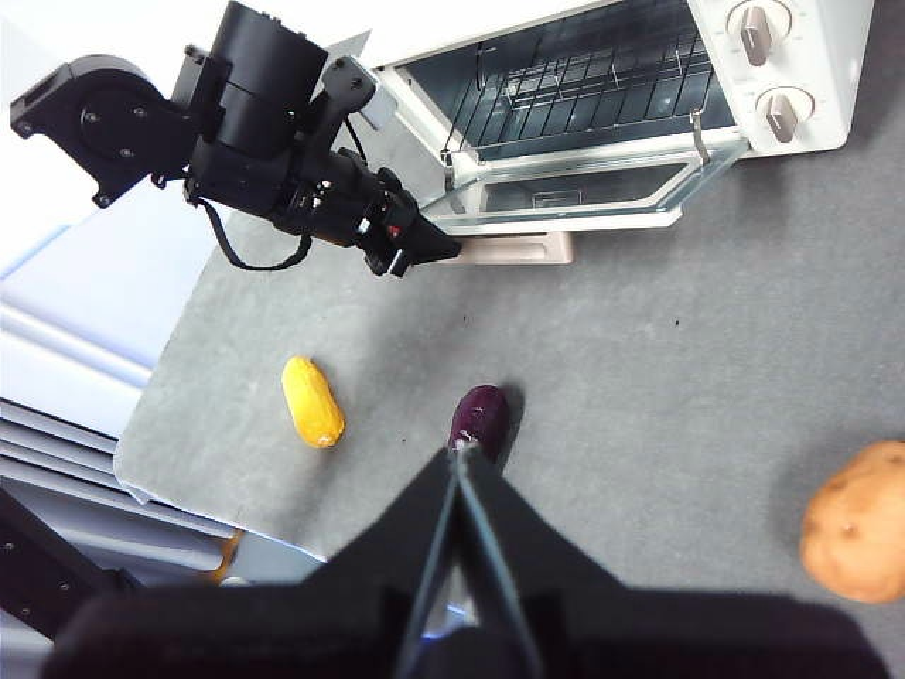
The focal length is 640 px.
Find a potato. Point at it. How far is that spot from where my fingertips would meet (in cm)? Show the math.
Where the fingertips would meet: at (463, 460), depth ≈ 13.4 cm
Potato: at (857, 521), depth ≈ 33.5 cm
Forward = object depth - fingertip depth = 33.5 - 13.4 = 20.1 cm
Right of the fingertips ≈ 20.6 cm
Down from the fingertips ≈ 7.0 cm
Straight-line distance = sqrt(forward^2 + right^2 + down^2) = sqrt(20.1^2 + 20.6^2 + 7.0^2) = 29.6 cm
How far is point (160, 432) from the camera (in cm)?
87.0
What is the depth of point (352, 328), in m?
0.74
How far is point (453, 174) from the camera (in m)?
0.68
